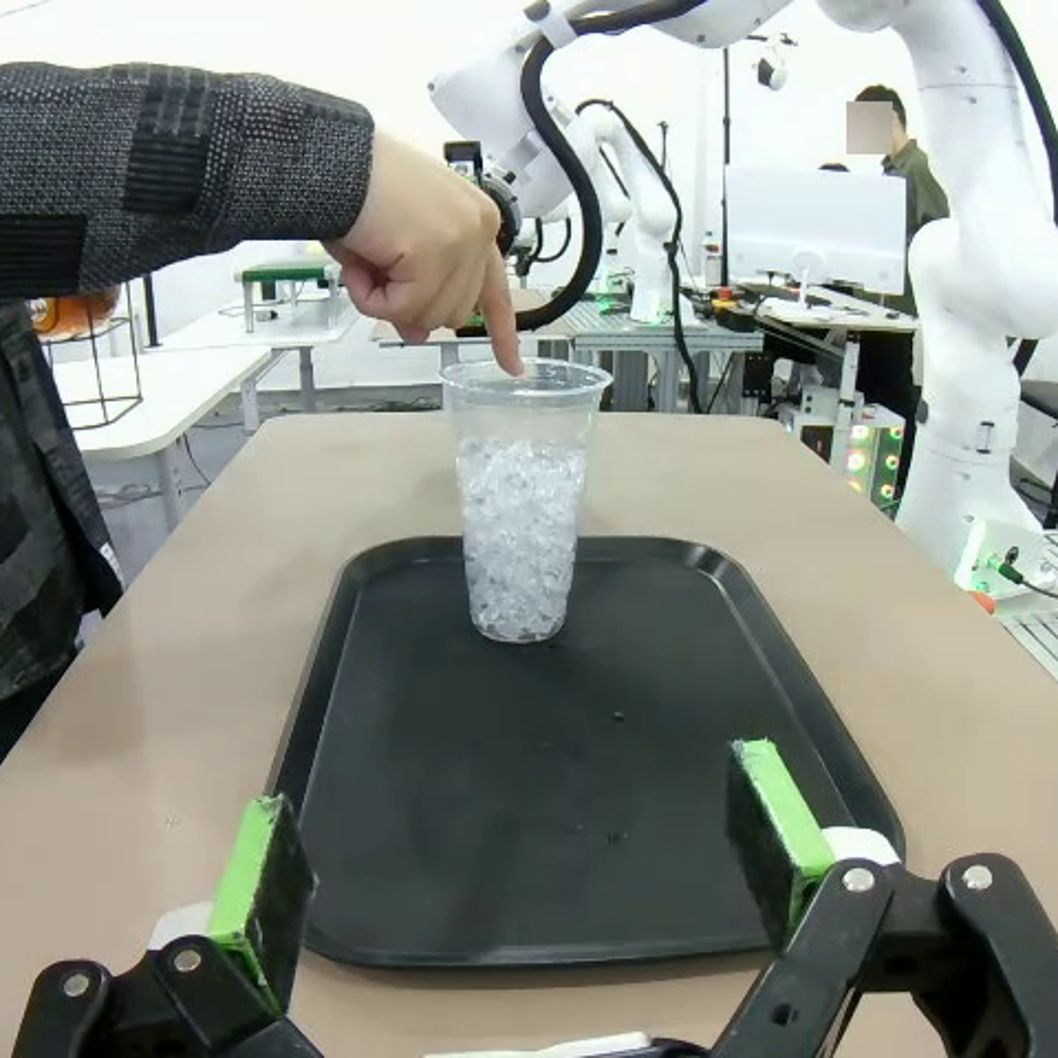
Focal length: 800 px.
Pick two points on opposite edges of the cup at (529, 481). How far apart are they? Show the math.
True size ≈ 15.9 cm
Endpoints: (525, 360), (535, 640)
Apparent size = sqrt((535 - 525)^2 + (640 - 360)^2) = 280 px
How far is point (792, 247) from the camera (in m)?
2.339
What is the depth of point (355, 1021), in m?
0.237
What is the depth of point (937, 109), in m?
0.599
